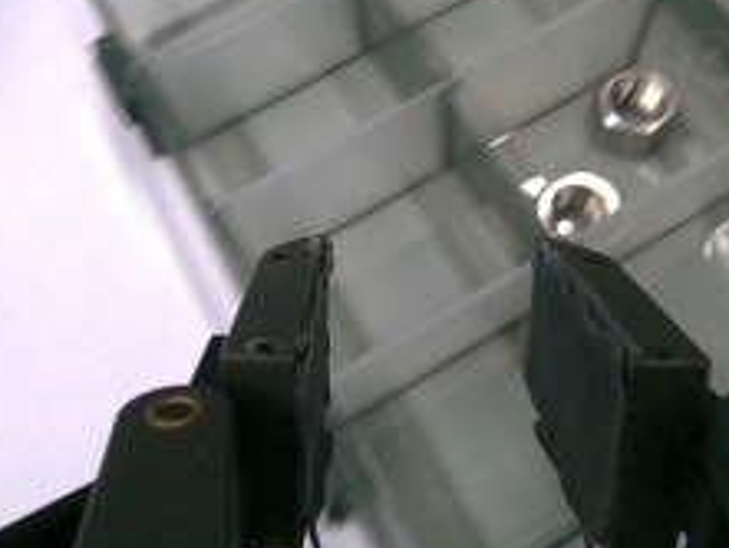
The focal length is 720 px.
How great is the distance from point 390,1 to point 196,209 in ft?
0.275

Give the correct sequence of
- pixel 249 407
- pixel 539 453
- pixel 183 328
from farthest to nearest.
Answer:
1. pixel 183 328
2. pixel 539 453
3. pixel 249 407

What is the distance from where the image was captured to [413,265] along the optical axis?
199mm

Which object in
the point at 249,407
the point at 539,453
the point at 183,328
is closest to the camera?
the point at 249,407

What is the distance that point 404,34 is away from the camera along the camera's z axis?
0.217 m

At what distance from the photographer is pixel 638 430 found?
0.074 meters

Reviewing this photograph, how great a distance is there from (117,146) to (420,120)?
0.104 m

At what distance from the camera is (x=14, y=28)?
247mm

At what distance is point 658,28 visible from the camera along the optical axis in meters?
0.199

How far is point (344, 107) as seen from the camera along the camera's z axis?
0.217 metres

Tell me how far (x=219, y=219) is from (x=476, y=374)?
0.077m

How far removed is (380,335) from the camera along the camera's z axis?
0.194 m

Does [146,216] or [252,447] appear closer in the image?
[252,447]

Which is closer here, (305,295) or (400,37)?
(305,295)

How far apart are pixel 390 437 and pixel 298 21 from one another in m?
0.114

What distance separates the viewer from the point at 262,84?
0.685 feet

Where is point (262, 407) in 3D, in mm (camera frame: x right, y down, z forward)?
(-11, 14, 74)

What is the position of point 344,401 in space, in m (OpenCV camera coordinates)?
(-0.005, 0.029, 0.167)

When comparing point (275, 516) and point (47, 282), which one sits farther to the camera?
point (47, 282)

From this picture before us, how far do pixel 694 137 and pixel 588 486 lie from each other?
14.8 centimetres

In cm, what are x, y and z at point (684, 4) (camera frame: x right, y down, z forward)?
(8.4, -7.1, 18.5)

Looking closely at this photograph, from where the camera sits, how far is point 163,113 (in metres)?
0.188

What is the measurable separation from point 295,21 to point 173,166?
0.059 m
